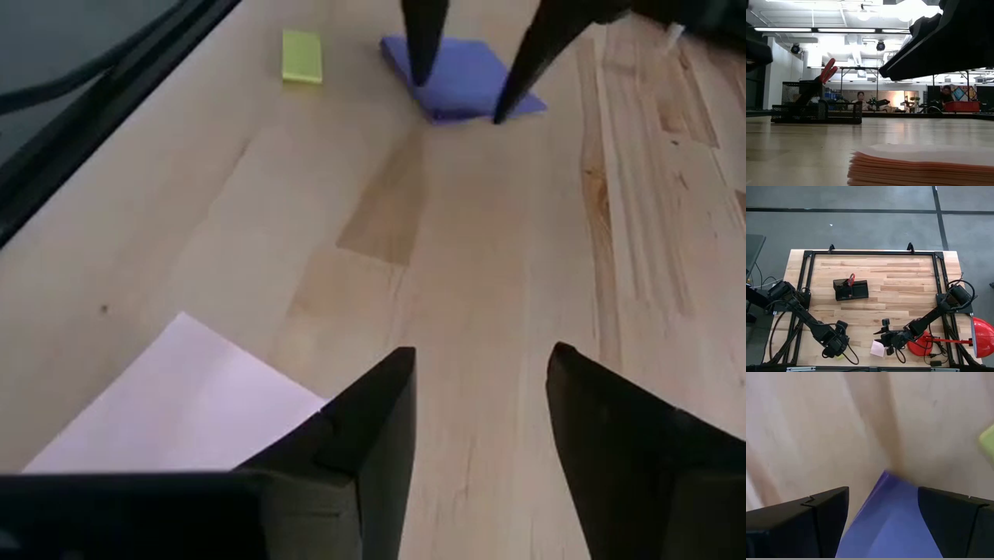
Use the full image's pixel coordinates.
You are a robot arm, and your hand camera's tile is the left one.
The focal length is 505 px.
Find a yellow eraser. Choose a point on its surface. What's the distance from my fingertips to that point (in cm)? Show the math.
Where the fingertips would meet: pixel (491, 366), depth ≈ 10.9 cm
Yellow eraser: pixel (300, 57), depth ≈ 27.2 cm
Ahead = object depth − fingertip depth = 27.2 − 10.9 = 16.3 cm
Right of the fingertips ≈ -8.8 cm
Down from the fingertips ≈ -14.0 cm
Distance = √(ahead² + right² + down²) = √(16.3² + (-8.8)² + (-14.0)²) = 23.2 cm
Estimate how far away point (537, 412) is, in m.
0.184
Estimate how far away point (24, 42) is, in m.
0.225
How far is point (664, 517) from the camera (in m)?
0.061
